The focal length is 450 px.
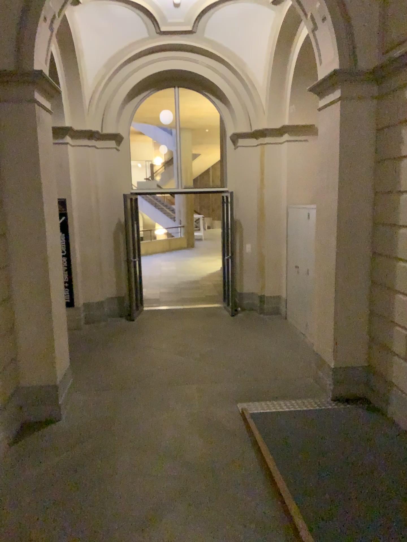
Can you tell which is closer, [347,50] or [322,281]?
[347,50]

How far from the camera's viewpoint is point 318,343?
4832 mm

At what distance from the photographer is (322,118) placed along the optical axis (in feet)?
14.1

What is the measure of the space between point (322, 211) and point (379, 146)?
78 centimetres

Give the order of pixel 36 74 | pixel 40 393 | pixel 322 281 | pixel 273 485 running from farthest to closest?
pixel 322 281 → pixel 40 393 → pixel 36 74 → pixel 273 485

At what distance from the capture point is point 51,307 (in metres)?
4.14

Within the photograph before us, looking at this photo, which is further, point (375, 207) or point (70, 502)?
point (375, 207)

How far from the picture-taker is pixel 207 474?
3348mm

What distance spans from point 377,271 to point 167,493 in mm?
2706

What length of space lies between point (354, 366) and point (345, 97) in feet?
8.41

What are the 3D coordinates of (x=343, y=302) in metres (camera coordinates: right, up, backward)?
(1.36, -0.37, -4.38)

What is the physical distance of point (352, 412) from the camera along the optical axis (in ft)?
13.6

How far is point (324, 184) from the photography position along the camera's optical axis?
4359mm

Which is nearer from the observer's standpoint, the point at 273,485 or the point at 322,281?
the point at 273,485

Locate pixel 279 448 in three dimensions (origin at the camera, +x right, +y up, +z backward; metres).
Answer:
(0.60, -1.43, -3.50)

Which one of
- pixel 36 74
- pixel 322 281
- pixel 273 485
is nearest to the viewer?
pixel 273 485

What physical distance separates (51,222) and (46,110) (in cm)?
100

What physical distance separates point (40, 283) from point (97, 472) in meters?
1.70

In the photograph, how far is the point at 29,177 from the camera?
3.95 metres

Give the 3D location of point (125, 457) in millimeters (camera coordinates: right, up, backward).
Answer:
(-615, -1528, -3588)

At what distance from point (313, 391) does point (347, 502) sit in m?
1.89

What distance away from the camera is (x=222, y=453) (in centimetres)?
362

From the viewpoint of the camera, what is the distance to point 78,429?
4.02 metres
